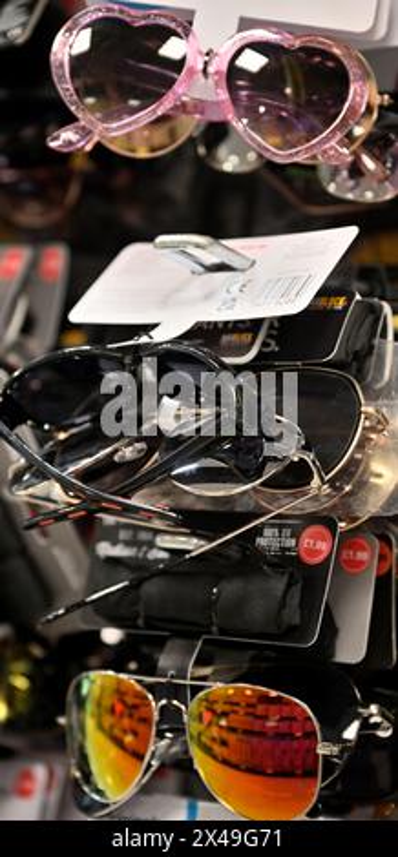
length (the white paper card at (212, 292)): 4.5 inches.
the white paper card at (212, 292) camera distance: 31.3 inches.
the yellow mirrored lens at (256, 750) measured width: 2.5 inches.
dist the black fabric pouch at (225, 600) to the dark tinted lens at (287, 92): 8.2 inches.
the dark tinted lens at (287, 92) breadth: 1.9 inches.
